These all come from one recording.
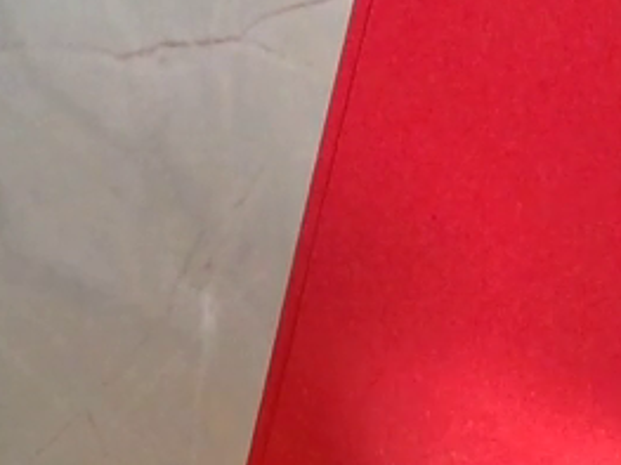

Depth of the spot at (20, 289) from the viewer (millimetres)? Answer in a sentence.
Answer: I'd estimate 63 mm.
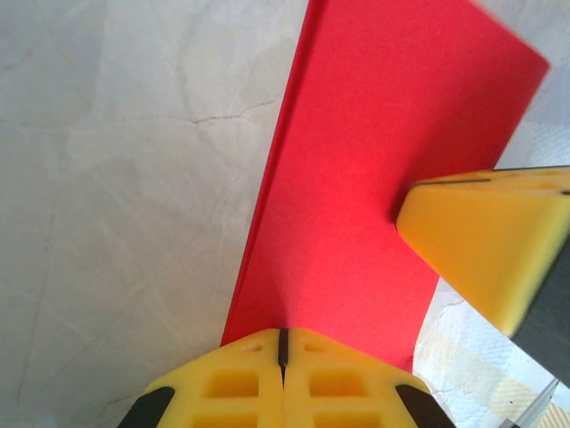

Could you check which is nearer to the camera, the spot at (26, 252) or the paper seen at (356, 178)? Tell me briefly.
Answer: the spot at (26, 252)
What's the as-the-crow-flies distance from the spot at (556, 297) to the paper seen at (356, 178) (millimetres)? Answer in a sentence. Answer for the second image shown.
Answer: It's about 51 mm.
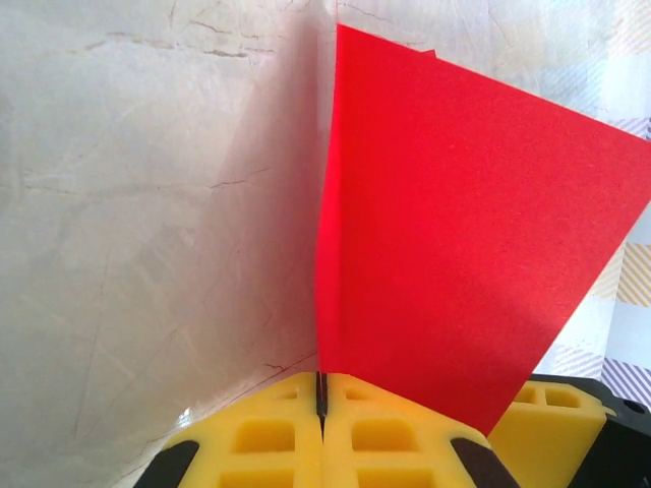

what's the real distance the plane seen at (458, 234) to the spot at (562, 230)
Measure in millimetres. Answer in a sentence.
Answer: I get 25 mm.
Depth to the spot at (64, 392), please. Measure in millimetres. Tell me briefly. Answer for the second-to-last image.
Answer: 62 mm or so.
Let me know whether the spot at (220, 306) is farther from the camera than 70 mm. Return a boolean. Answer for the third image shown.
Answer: true
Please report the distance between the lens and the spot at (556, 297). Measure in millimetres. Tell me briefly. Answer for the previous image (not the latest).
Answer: Close to 75 mm.
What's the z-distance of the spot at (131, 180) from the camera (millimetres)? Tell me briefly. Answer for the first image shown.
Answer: Close to 65 mm.
